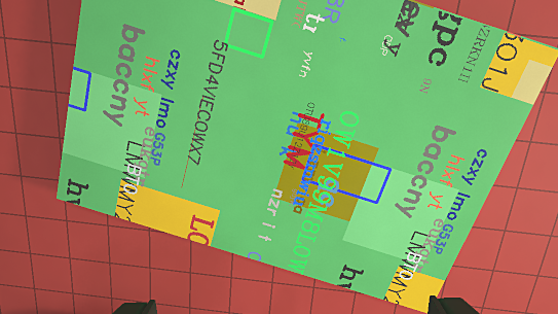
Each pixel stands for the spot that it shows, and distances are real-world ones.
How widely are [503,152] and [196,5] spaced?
16.9cm

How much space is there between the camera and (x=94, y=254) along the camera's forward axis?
9.19 inches

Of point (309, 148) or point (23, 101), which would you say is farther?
point (23, 101)

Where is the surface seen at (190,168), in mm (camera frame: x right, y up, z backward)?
(-48, -6, -192)

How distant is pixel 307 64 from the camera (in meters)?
0.174

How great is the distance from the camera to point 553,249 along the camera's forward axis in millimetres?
204

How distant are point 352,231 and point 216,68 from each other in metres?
0.113

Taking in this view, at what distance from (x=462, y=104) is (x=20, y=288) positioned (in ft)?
0.995

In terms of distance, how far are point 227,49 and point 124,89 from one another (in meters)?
0.058

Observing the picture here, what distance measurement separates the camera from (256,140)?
18.5cm

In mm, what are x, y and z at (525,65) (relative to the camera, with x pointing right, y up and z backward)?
(118, 44, -164)

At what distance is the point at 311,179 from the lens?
0.616ft

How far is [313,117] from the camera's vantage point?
180 mm

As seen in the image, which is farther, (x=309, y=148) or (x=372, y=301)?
(x=372, y=301)

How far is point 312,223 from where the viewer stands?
0.194m

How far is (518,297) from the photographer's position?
21.3cm
